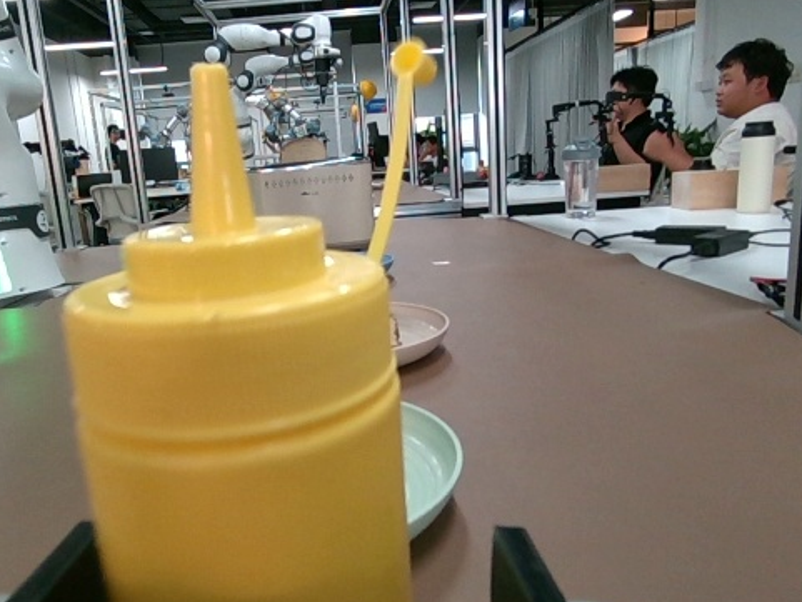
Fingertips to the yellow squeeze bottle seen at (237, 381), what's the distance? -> 8.2cm
